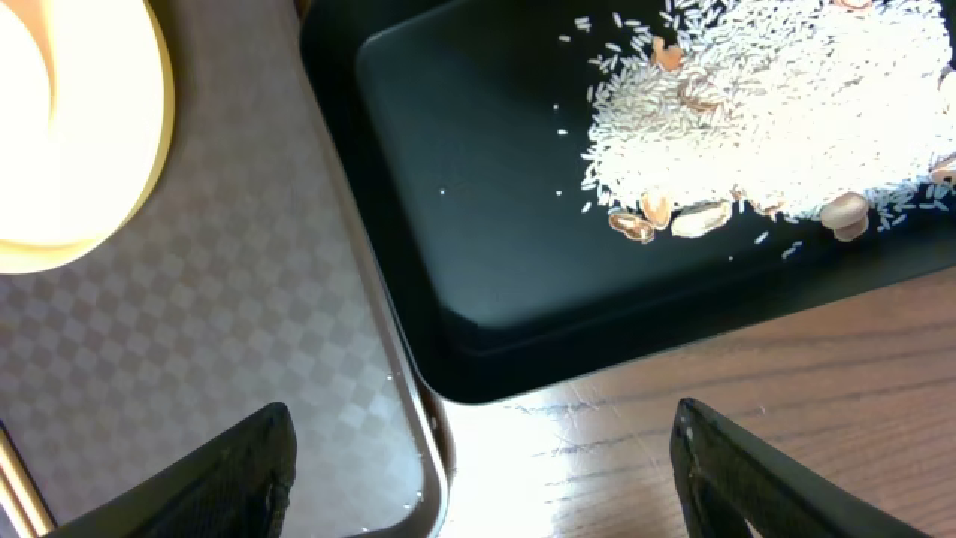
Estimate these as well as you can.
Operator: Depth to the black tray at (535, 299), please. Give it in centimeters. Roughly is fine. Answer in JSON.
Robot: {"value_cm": 24}
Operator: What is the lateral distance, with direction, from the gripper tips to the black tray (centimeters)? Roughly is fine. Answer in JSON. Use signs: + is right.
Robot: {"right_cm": 3}
